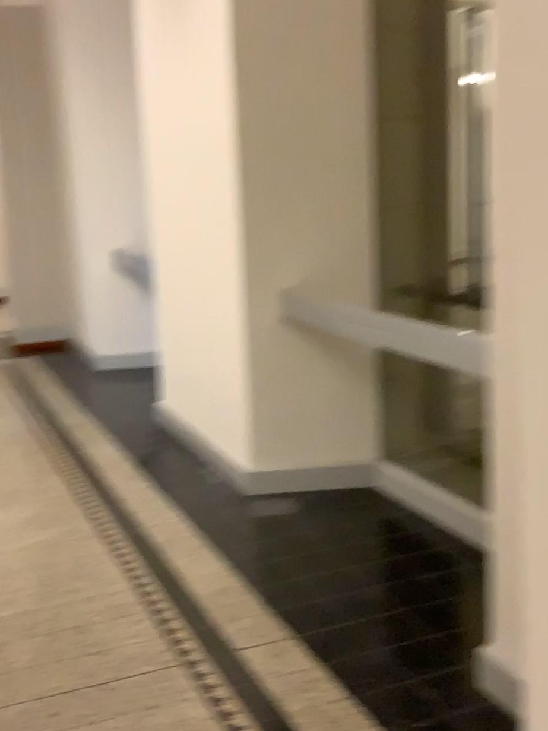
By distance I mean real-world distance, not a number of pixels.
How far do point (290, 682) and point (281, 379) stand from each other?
72.6 inches

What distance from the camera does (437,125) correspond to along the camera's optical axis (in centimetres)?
431

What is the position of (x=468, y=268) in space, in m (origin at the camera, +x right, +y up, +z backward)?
(0.83, 0.41, -4.08)

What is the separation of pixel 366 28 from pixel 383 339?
156 cm

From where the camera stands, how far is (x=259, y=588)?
3447 mm

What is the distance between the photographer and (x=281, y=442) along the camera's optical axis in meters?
4.51

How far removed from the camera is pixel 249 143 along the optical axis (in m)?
4.19

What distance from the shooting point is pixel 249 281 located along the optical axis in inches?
170

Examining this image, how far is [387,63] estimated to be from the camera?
4.21 meters

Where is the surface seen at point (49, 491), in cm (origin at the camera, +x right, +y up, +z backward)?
(-108, -60, -457)

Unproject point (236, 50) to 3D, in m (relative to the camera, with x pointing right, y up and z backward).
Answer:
(-0.16, 1.37, -4.12)

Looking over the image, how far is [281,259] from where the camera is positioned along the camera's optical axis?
4.31 metres

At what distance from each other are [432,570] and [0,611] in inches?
61.1

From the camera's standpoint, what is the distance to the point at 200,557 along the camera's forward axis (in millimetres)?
3739

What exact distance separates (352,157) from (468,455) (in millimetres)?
1473

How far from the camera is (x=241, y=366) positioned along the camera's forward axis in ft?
14.5
